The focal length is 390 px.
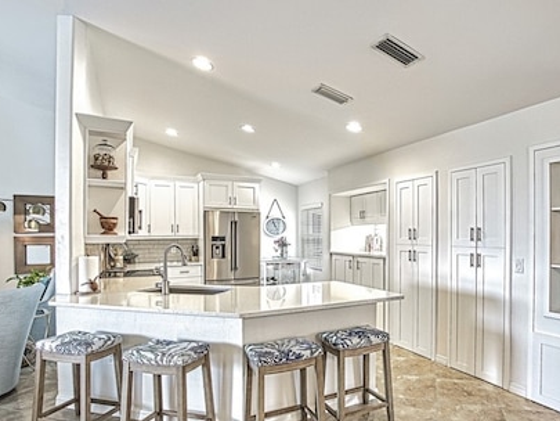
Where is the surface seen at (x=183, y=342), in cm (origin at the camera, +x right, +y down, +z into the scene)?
(-60, 85, 260)

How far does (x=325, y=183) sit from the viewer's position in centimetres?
672

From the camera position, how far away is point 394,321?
4.60 m

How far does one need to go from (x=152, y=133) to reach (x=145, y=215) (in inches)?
48.4

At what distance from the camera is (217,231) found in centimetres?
641

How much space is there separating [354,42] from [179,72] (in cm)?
184

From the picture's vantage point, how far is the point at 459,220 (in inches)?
144

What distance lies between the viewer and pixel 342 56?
9.39ft

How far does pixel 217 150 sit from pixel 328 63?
3.81 m

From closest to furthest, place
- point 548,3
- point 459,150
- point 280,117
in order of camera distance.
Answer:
point 548,3
point 459,150
point 280,117

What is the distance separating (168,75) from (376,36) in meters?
2.18

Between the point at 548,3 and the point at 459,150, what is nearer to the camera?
the point at 548,3

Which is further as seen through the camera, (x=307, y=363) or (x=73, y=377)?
(x=73, y=377)

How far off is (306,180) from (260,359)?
5.45 metres

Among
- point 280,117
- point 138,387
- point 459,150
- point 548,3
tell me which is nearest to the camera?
point 548,3

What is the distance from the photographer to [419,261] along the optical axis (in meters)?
4.19

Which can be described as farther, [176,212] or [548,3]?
[176,212]

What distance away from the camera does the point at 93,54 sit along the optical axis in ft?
12.6

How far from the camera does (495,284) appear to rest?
3207mm

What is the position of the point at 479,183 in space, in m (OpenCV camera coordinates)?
(1.86, -0.26, 3.44)

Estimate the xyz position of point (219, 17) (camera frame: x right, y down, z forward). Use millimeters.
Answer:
(-369, -1253, 2780)

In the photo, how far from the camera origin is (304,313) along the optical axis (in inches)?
107

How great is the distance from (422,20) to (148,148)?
17.9ft
